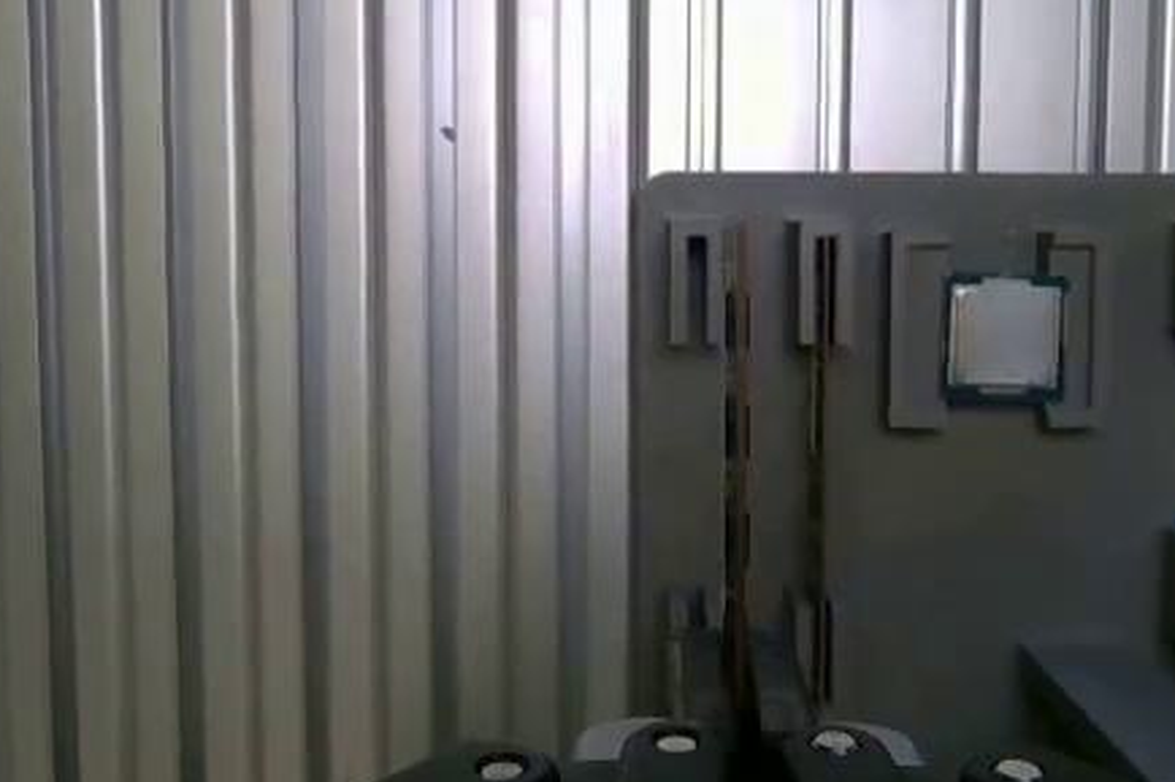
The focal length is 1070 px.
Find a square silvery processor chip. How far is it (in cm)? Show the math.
Pixel: (1005, 317)
Opposite edges: (1003, 400), (1007, 276)
Size in the image = √((1007 - 1003)² + (400 - 276)²) = 124 px
True size ≈ 3.6 cm
Distance = focal length × true size / size in the image = 1070 × 3.6 / 124 = 31.1 cm
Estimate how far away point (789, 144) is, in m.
0.322
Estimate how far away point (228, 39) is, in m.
0.319
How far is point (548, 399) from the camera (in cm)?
32.7
